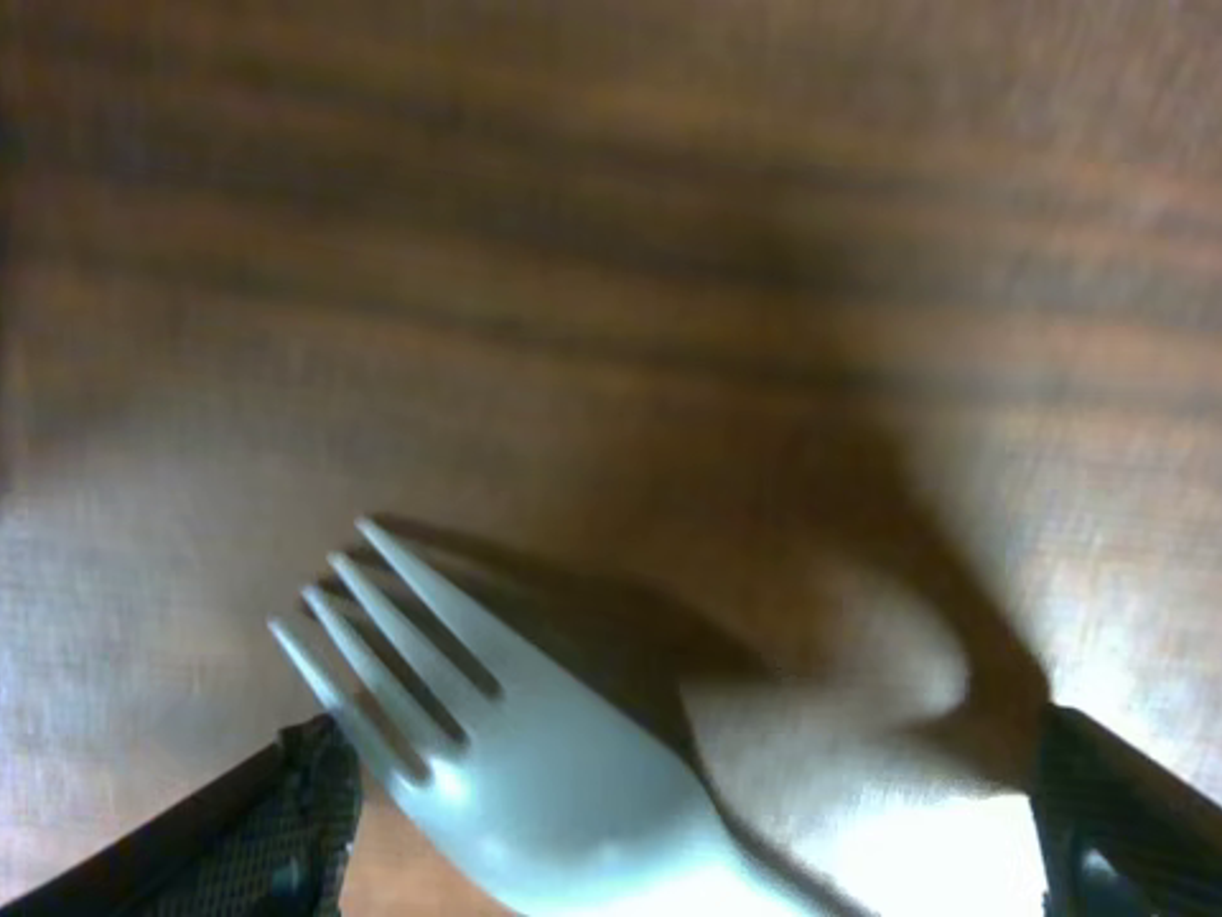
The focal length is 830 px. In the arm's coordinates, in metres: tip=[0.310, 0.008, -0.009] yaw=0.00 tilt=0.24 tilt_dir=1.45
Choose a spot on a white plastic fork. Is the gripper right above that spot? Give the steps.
White plastic fork: pixel (563, 806)
Where the gripper would land: (670, 747)
Gap right in the picture ≈ -0.013 m
Gap up in the picture ≈ -0.007 m
Picture right, in the arm's axes = (cos(yaw), sin(yaw)) = (cos(0.00), sin(0.00)) = (1.000, 0.000)
Picture up, in the arm's axes = (-sin(yaw), cos(yaw)) = (0.000, 1.000)
Move = gap right × picture right + gap up × picture up = -0.013 × (1.000, 0.000) + (-0.007) × (0.000, 1.000) = (-0.013, -0.007) m
New position = tip + move = (0.310, 0.008) + (-0.013, -0.007) = (0.297, 0.001) m
Distance to move = √((-0.013)² + (-0.007)²) = 0.015 m
Lined up (within 0.02 m)? 0.015 < 0.02, so yes
